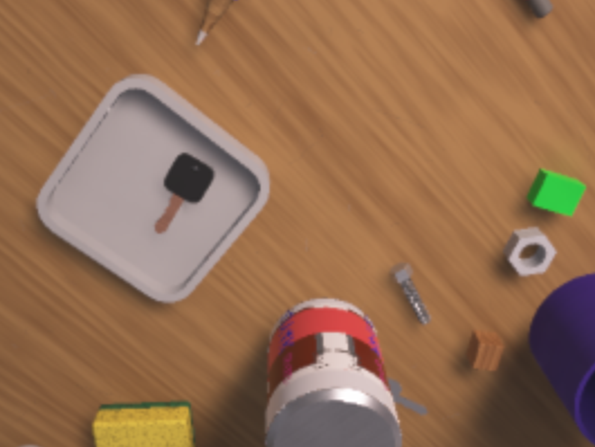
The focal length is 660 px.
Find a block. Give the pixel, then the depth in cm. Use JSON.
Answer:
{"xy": [555, 192], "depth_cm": 40.2}

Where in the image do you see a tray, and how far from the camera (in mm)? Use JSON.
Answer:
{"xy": [131, 192], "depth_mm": 407}

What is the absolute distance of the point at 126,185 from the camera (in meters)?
0.405

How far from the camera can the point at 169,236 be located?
41.8 centimetres

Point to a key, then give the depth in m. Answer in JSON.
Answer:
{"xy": [185, 185], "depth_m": 0.402}

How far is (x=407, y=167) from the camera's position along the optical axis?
16.08 inches

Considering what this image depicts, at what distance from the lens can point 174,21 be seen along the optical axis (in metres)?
0.376

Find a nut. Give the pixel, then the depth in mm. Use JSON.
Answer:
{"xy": [533, 261], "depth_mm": 426}

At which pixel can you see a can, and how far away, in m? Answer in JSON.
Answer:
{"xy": [328, 400], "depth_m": 0.338}

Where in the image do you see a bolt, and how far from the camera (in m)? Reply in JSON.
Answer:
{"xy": [405, 279], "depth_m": 0.422}
